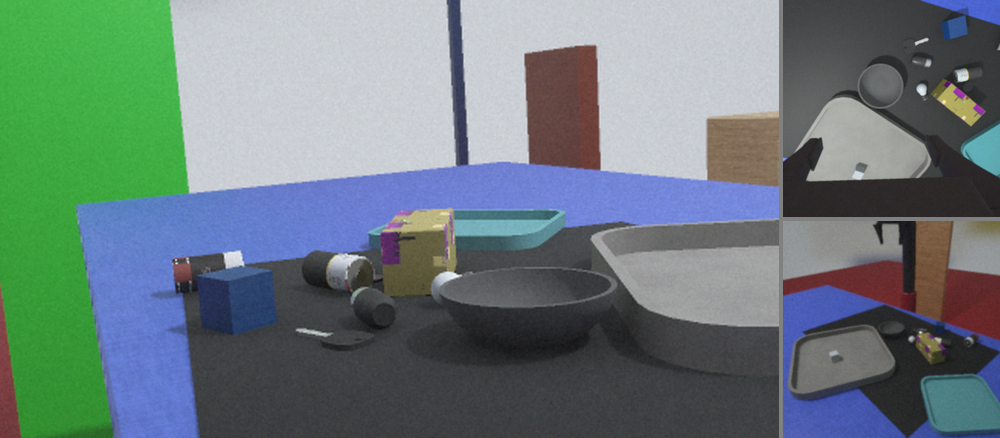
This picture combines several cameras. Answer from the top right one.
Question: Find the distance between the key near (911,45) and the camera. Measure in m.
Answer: Around 0.379 metres

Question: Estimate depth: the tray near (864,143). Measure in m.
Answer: Around 0.445 metres

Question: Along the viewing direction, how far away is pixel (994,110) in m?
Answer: Around 0.451 metres

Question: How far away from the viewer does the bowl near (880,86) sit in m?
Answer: Around 0.400 metres

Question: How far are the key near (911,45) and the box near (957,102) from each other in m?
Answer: Around 0.149 metres

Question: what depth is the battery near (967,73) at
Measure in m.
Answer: Around 0.388 metres

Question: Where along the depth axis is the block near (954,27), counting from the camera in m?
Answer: Around 0.349 metres

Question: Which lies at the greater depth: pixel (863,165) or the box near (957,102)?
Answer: Pixel (863,165)

